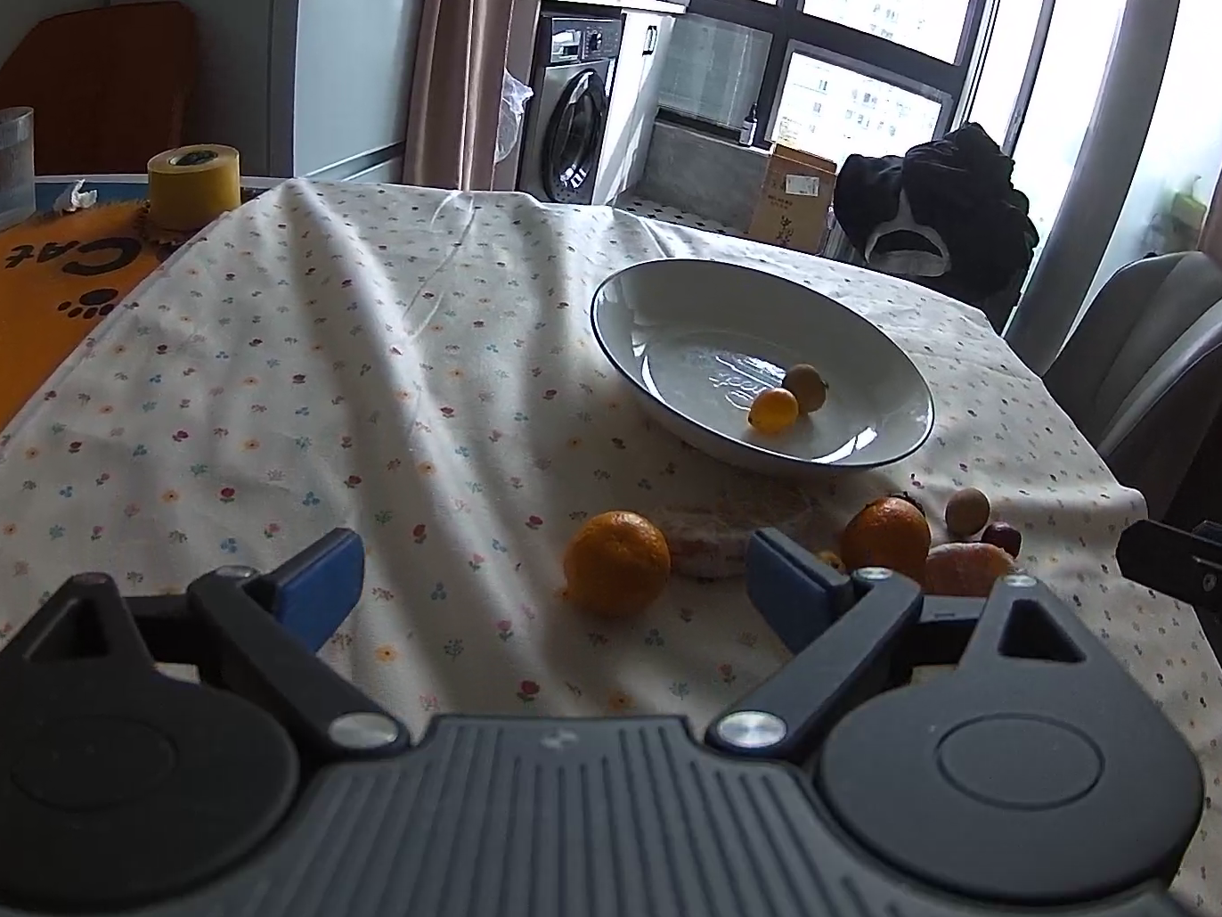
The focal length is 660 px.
Is the whole orange at x=617, y=558 to the right of the yellow tape roll or to the left of it, in the image? Right
To put the yellow tape roll at the whole orange at x=617, y=558, which way in the frame must it move? Answer with up or down. Down
Across the image, toward the tan round fruit at x=805, y=385, which way does the whole orange at x=617, y=558 need to go? Left or right? Right
